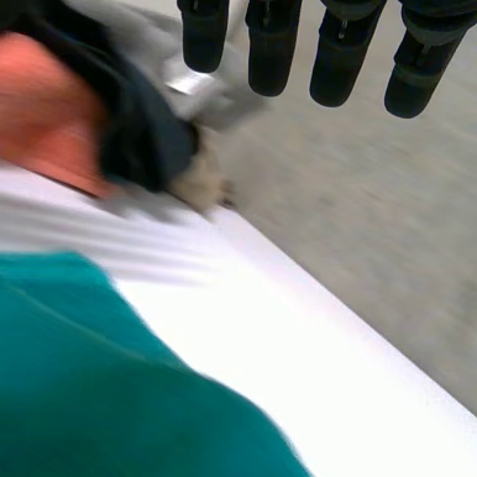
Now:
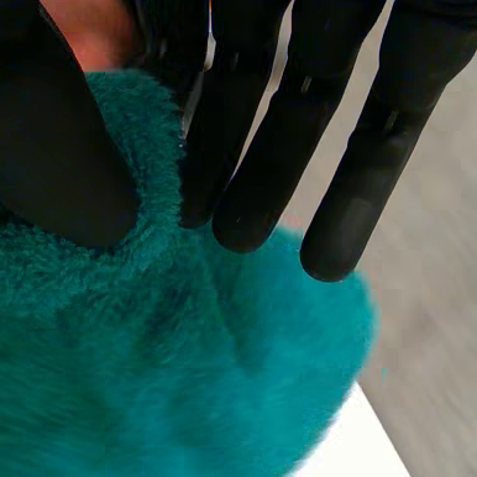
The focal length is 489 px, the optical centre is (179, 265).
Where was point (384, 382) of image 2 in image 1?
[457, 368]
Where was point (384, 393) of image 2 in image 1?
[462, 379]
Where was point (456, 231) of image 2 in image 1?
[472, 197]
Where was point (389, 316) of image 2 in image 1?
[437, 301]
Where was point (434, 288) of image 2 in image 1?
[471, 258]
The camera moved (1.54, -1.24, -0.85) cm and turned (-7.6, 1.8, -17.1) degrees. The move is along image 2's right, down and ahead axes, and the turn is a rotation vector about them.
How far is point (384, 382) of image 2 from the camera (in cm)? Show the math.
Same point in image 1: (457, 368)
Lens distortion: small
Corrected for the turn = (457, 368) rotated by (7.6, -1.8, 17.1) degrees = (399, 373)
Disparity in x = 399 - 384 = 15 px
Pixels from centre = 399 - 179 = 220 px
Depth = (focal length * move right - pixels from centre * move ahead) / disparity = (489 * 1.54 - 220 * (-0.85)) / 15 = (753.06 - (-187)) / 15 = 940.06 / 15 = 62.7 cm
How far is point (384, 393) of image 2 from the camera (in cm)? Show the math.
Same point in image 1: (462, 379)
Lens distortion: small
Corrected for the turn = (462, 379) rotated by (7.6, -1.8, 17.1) degrees = (399, 384)
Disparity in x = 399 - 384 = 15 px
Pixels from centre = 399 - 179 = 220 px
Depth = (focal length * move right - pixels from centre * move ahead) / disparity = (489 * 1.54 - 220 * (-0.85)) / 15 = (753.06 - (-187)) / 15 = 940.06 / 15 = 62.7 cm
